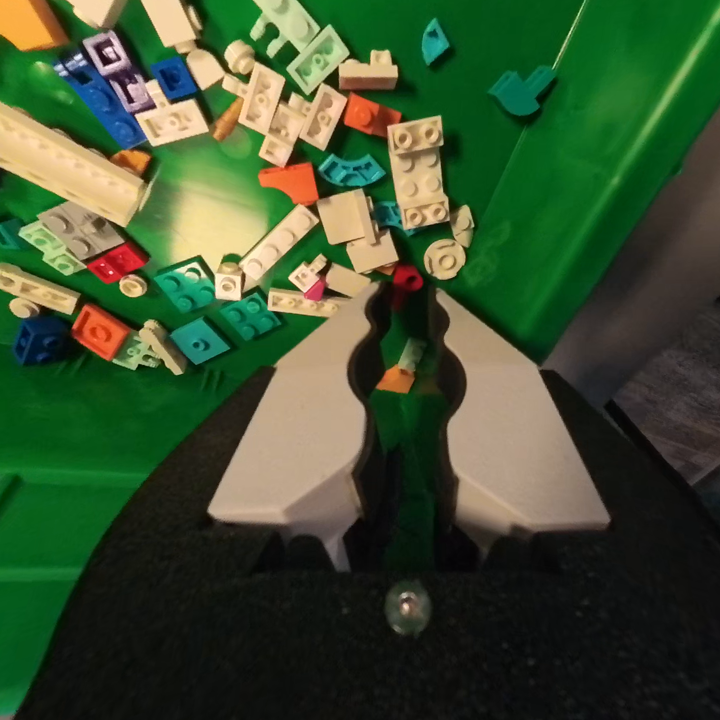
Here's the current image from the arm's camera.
Checking the green bin located at column 611, row 105 against the small red brick located at column 408, row 278, the farther from the camera turns out to be the small red brick.
The vector from the spot at pixel column 64, row 196 to the small red brick located at column 408, row 278 has a length of 4 inches.
The range from the camera to the spot at pixel column 130, row 190 is 5 inches.
From the lens, the spot at pixel column 373, row 80 is about 4 inches away.
The segment joining the spot at pixel column 390, row 277 and the spot at pixel column 130, row 190 has a length of 3 inches.
The spot at pixel column 355, row 287 has a depth from the camera of 6 inches.
The estimated depth of the spot at pixel column 87, row 218 from the camera is 5 inches.
